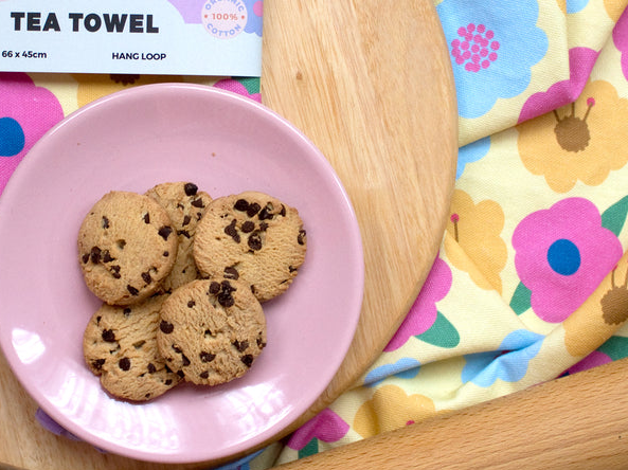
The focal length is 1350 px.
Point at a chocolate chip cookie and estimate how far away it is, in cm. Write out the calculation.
Location: (126, 247)
Edge pixels: (120, 303), (132, 192)
Apparent size = √((132 − 120)² + (303 − 192)²) = 112 px
Actual size ≈ 4.8 cm
Distance from the camera = focal length × actual size / apparent size = 1350 × 4.8 / 112 = 57.9 cm
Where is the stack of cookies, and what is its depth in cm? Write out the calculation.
Location: (183, 284)
Edge pixels: (90, 368), (276, 199)
Apparent size = √((276 − 90)² + (368 − 199)²) = 251 px
Actual size ≈ 10.7 cm
Distance from the camera = focal length × actual size / apparent size = 1350 × 10.7 / 251 = 57.5 cm
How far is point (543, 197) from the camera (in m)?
0.636
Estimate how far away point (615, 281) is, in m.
0.622
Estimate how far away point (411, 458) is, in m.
0.581
